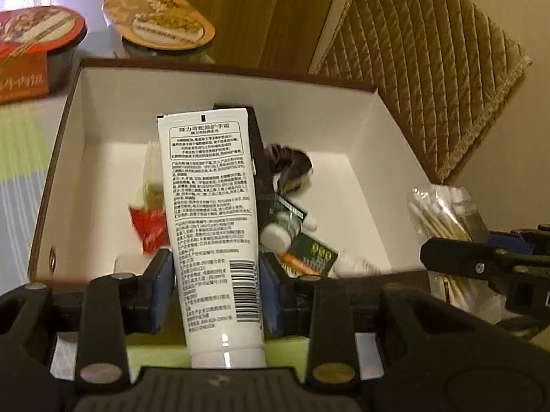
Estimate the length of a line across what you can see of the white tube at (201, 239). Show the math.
Actual size ≈ 3.4 cm
Endpoints: (171, 241), (258, 236)
Apparent size = √((258 - 171)² + (241 - 236)²) = 87 px
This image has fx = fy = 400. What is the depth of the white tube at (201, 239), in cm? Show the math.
Distance = focal length · actual size / apparent size = 400 · 3.4 / 87 = 15.6 cm
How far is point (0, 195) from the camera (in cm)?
37.3
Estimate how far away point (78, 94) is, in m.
0.372
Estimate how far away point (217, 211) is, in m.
0.159
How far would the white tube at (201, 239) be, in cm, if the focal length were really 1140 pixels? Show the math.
Distance = focal length · actual size / apparent size = 1140 · 3.4 / 87 = 44.6 cm
